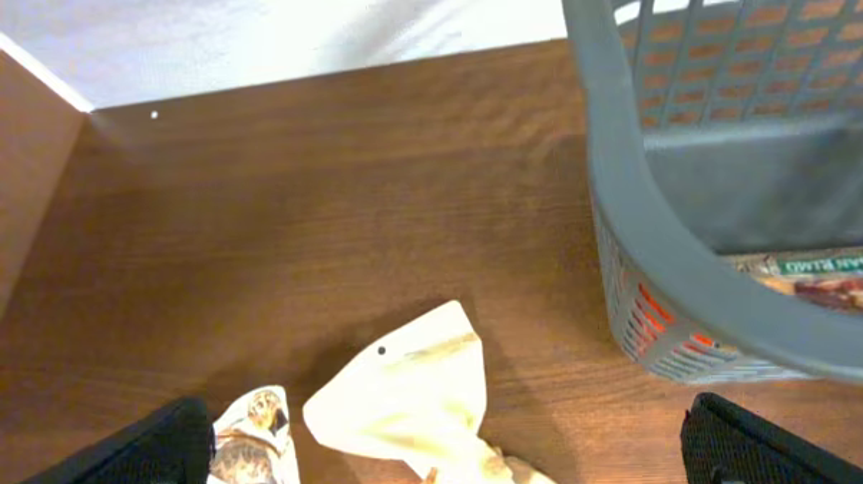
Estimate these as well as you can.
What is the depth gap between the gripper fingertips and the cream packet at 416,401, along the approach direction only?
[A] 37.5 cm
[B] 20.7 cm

[B] 20.7 cm

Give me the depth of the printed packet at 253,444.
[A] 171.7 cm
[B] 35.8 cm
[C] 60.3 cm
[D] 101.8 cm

[B] 35.8 cm

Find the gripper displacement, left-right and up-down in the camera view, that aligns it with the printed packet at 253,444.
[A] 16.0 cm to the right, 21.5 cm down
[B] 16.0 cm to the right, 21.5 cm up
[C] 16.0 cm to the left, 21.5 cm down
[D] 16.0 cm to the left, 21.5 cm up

[C] 16.0 cm to the left, 21.5 cm down

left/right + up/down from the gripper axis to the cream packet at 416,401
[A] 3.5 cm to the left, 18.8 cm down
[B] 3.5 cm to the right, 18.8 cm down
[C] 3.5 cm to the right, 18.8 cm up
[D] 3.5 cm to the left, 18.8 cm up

[A] 3.5 cm to the left, 18.8 cm down

